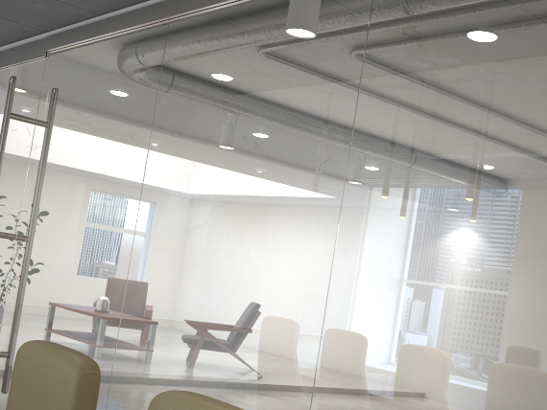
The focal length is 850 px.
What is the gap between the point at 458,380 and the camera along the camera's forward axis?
3.46 meters

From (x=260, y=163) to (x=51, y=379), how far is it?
8.54ft

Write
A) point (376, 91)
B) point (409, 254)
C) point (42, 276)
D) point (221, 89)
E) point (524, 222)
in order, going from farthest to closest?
point (42, 276) > point (221, 89) > point (376, 91) > point (409, 254) > point (524, 222)

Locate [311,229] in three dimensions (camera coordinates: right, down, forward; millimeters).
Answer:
(195, 126, 4353)

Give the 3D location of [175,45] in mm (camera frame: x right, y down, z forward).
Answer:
(-653, -1062, 5773)

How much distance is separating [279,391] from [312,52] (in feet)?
5.93

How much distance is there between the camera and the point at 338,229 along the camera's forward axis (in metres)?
4.19

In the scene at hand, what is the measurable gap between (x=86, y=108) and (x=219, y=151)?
194 cm

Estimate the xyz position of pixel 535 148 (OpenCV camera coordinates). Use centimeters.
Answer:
(105, -23, 337)

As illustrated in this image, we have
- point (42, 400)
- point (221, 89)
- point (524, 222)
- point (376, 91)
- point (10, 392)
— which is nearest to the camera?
point (42, 400)

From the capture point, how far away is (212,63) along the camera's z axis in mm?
5369

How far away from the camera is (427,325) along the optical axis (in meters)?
3.64

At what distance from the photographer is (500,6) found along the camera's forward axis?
12.0 feet

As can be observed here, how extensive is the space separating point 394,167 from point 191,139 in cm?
182

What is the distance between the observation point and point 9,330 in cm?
711

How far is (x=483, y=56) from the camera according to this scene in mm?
3677

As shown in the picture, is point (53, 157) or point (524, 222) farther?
point (53, 157)

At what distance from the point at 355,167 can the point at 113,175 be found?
2.49m

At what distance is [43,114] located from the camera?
731cm

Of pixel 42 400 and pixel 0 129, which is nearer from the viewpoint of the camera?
pixel 42 400

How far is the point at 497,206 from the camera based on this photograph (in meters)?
3.47

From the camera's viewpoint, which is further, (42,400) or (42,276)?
(42,276)

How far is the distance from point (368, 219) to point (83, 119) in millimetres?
3335
